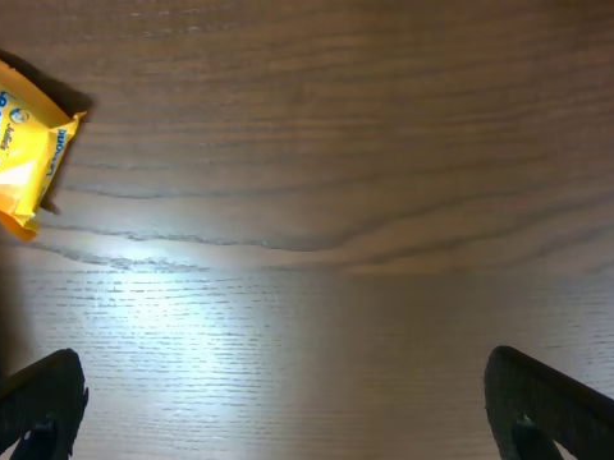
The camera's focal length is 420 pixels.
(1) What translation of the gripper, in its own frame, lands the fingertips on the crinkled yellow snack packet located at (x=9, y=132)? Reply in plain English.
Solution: The crinkled yellow snack packet located at (x=9, y=132) is 13.2 centimetres to the left, 3.0 centimetres up and 13.0 centimetres forward.
